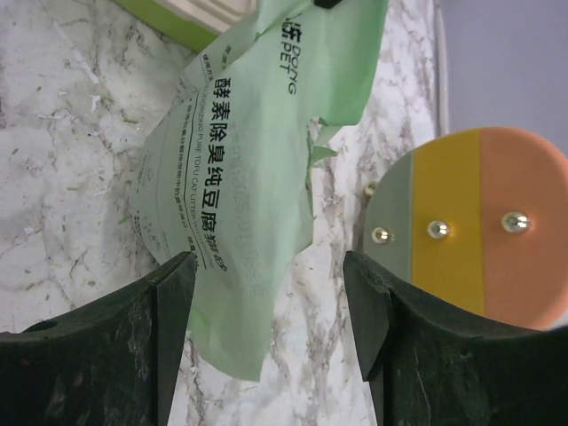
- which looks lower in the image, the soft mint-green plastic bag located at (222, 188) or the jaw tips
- the jaw tips
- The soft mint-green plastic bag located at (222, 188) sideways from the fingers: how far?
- left: 1.1 inches
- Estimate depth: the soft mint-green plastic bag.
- 8.0 inches
